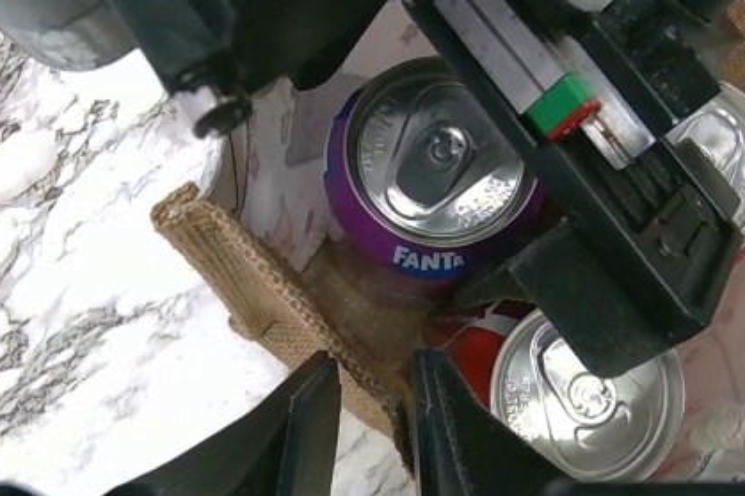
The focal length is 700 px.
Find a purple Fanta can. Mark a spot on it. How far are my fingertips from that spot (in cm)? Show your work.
Where the fingertips would meet: at (374, 366), depth ≈ 14.9 cm
Purple Fanta can: at (431, 194), depth ≈ 18.8 cm
Forward = object depth − fingertip depth = 18.8 − 14.9 = 3.9 cm
Right of the fingertips ≈ 1.3 cm
Down from the fingertips ≈ -4.1 cm
Total distance = √(forward² + right² + down²) = √(3.9² + 1.3² + (-4.1)²) = 5.8 cm
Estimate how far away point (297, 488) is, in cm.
9.4
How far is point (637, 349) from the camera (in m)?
0.10
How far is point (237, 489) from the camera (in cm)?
7.5
